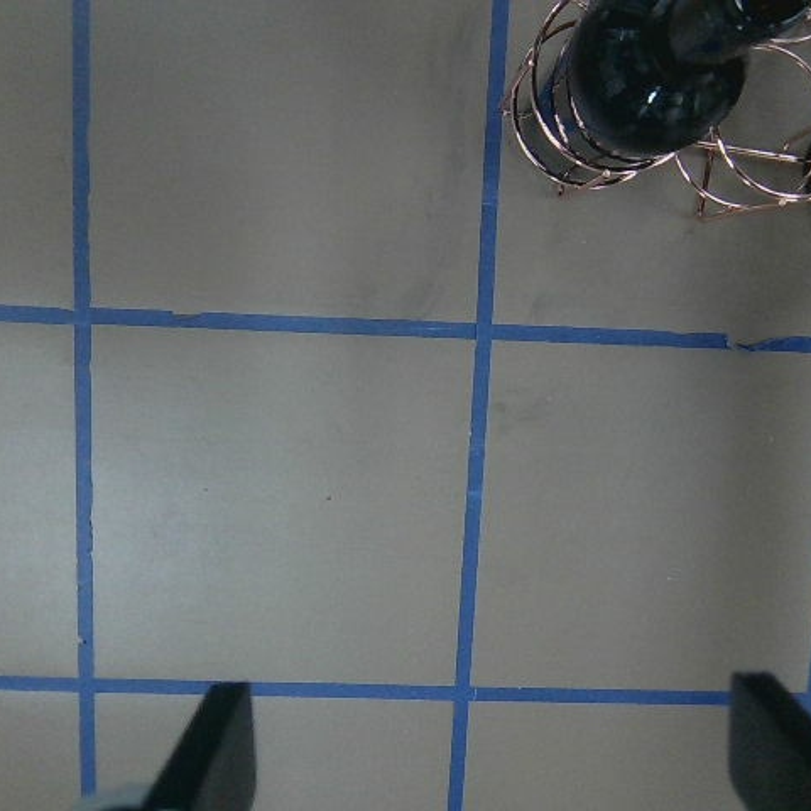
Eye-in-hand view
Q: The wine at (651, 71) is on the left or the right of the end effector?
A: right
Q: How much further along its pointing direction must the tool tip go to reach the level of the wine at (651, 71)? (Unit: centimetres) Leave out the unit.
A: 14.9
